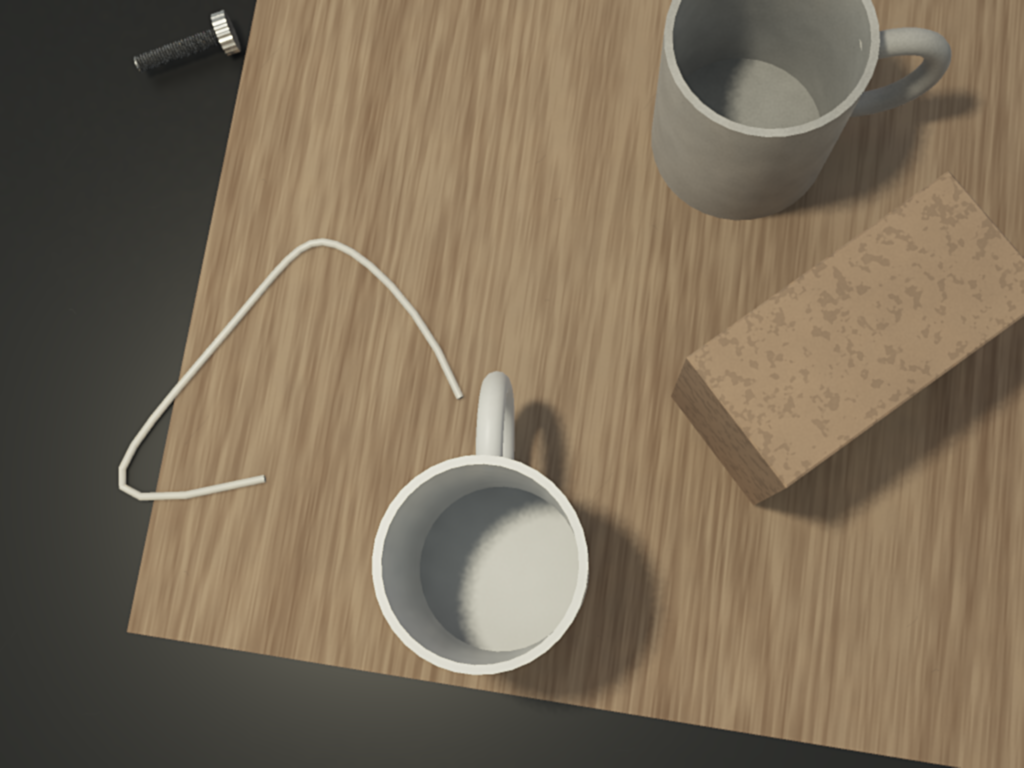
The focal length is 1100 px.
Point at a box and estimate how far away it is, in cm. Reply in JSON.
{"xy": [852, 338], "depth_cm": 38.5}
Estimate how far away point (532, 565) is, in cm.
45.5
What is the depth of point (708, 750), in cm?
44.1
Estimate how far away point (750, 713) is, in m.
0.442
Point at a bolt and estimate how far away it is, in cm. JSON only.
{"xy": [193, 44], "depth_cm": 50.2}
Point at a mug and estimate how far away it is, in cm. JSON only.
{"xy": [481, 554], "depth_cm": 45.7}
